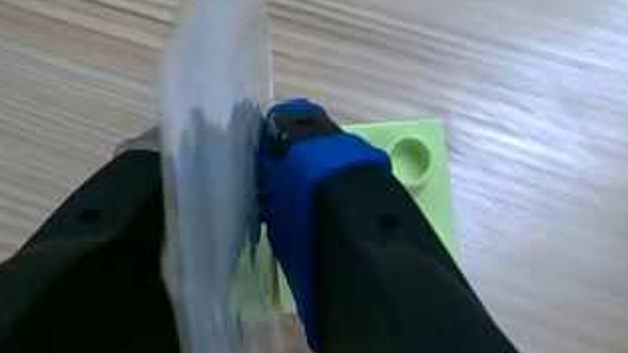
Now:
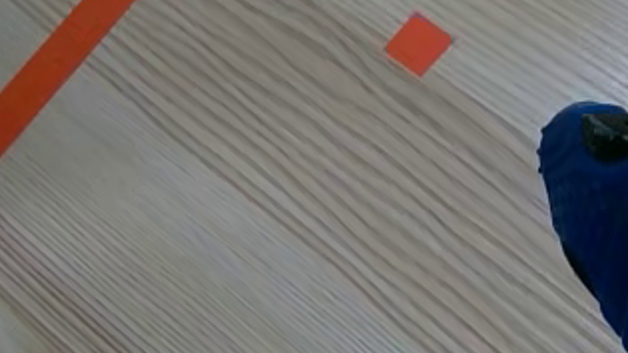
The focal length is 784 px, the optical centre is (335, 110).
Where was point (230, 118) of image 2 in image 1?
out of view
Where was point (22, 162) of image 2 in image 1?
out of view
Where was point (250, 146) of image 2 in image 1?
out of view
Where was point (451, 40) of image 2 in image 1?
out of view
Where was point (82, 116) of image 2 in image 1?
out of view
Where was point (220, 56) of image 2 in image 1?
out of view
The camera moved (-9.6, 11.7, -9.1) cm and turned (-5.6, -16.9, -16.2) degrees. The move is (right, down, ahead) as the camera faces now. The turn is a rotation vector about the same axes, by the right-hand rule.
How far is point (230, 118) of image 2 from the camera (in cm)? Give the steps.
Same point in image 1: out of view, so can't triangulate
Estimated depth ~ 30.6 cm
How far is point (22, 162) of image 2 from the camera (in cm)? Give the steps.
Same point in image 1: out of view, so can't triangulate
Estimated depth ~ 31.4 cm
